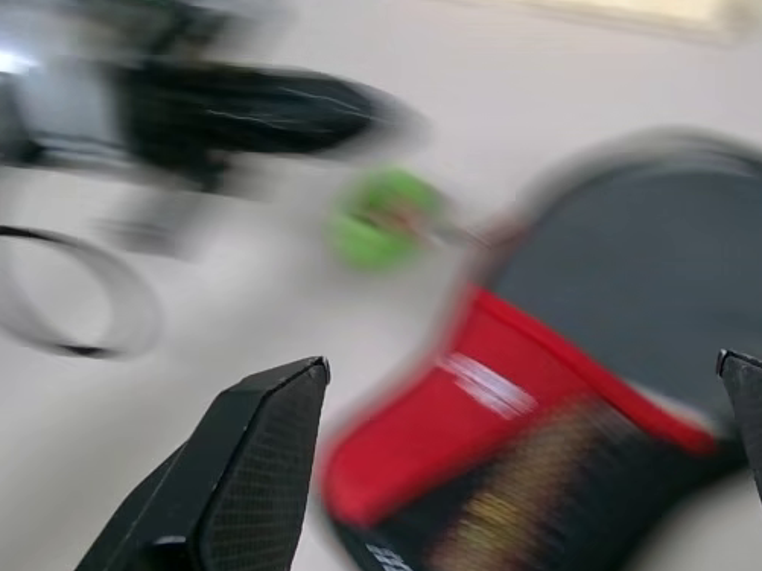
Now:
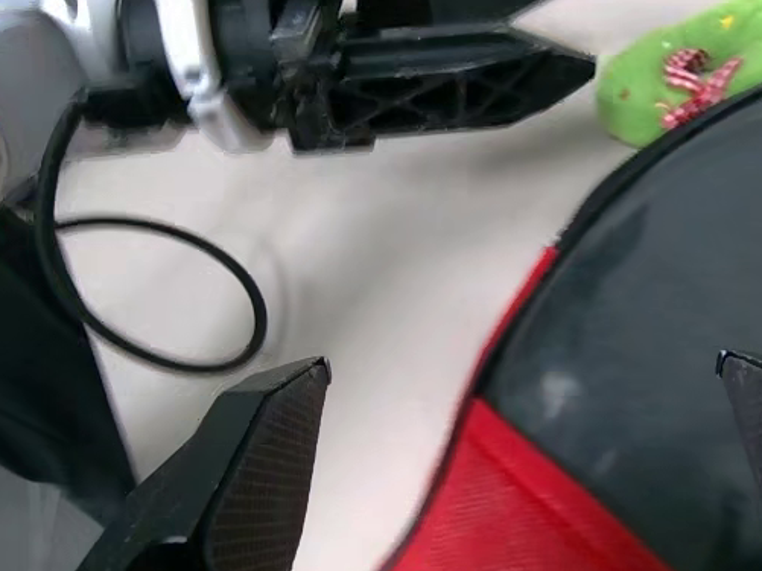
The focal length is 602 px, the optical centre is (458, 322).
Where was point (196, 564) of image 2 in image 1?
on the gripper
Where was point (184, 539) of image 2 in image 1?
on the gripper
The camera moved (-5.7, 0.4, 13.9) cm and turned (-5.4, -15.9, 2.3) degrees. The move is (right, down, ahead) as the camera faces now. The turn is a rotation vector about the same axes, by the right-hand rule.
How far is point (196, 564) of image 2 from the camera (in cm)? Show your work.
Match in image 1: it moves with the camera, so can't triangulate
Depth by eye: about 6.1 cm
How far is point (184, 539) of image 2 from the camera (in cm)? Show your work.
Match in image 1: it moves with the camera, so can't triangulate
Depth by eye: about 5.9 cm
